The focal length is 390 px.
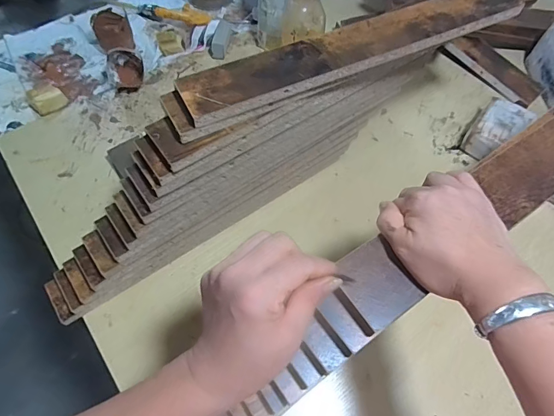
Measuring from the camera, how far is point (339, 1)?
2.883 feet

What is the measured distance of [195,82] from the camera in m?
0.41

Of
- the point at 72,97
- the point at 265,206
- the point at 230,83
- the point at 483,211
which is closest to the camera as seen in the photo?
the point at 483,211

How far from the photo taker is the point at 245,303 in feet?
0.81

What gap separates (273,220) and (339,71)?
0.25 meters

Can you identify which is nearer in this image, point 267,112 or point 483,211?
point 483,211

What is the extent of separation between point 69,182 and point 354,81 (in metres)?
0.46

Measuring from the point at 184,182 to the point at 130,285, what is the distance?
190 mm

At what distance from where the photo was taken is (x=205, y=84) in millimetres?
406

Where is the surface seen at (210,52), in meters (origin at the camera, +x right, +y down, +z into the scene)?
(-0.131, -0.308, 0.762)

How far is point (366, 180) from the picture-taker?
2.112 ft

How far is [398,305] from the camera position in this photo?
12.17 inches

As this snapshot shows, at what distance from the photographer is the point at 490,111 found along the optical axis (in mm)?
654

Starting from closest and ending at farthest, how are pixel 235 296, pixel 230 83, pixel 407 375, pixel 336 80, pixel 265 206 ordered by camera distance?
pixel 235 296, pixel 230 83, pixel 336 80, pixel 407 375, pixel 265 206

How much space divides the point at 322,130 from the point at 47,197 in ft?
1.40

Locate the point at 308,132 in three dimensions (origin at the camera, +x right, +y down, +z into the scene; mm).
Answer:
(42, -102, 523)

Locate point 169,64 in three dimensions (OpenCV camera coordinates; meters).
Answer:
(-0.209, -0.278, 0.748)

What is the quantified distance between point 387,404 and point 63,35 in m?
0.86

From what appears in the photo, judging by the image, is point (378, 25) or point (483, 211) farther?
point (378, 25)

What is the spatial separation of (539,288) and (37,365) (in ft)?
5.02

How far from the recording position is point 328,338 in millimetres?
321

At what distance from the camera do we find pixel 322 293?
0.29 m
